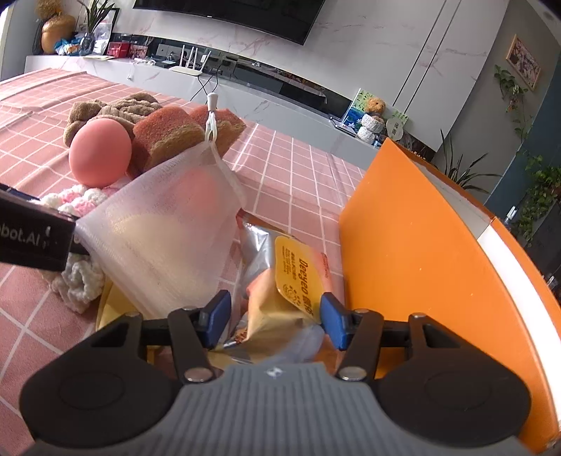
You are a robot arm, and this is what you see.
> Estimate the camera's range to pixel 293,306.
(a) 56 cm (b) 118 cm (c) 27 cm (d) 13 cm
(d)
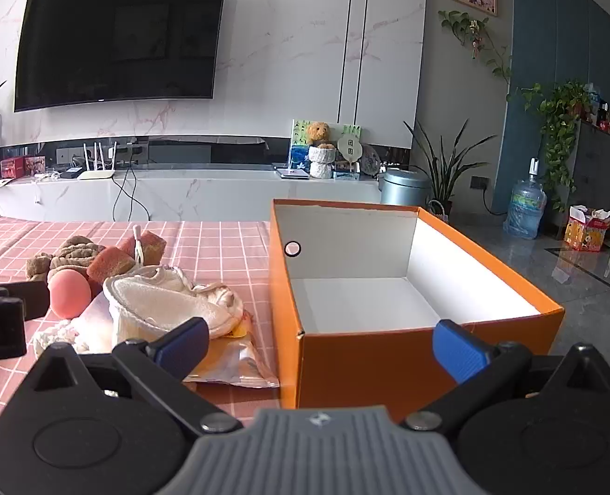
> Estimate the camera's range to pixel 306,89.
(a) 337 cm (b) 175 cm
(b)
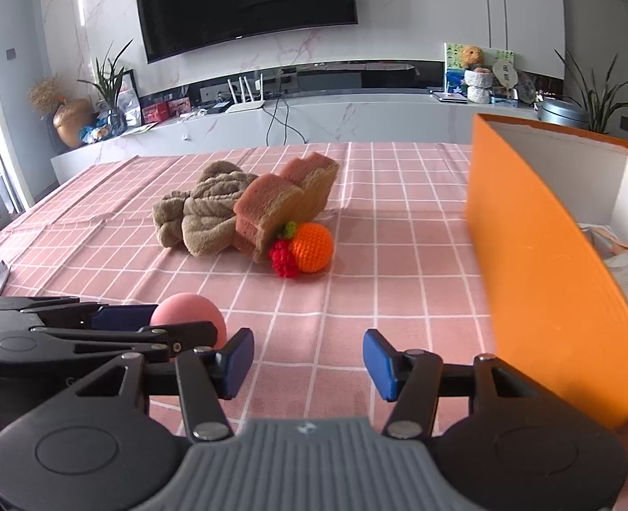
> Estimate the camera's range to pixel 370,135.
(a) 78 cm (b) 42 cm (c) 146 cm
(c)
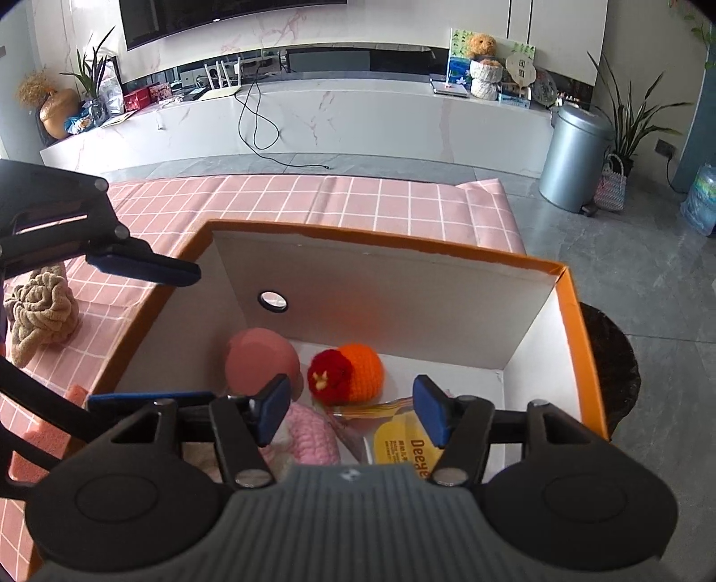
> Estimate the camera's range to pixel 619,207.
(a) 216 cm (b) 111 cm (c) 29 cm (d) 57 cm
(b)
